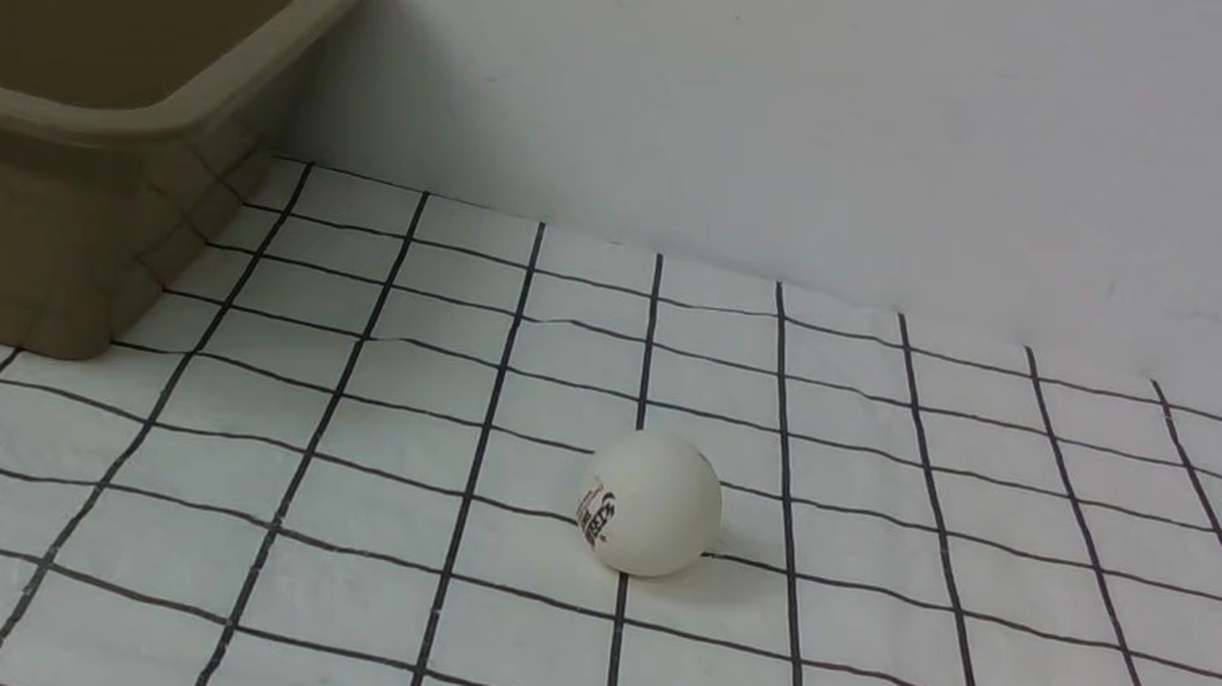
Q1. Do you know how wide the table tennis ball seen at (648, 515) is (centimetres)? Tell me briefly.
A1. The width across the table tennis ball seen at (648, 515) works out to 3.9 centimeters.

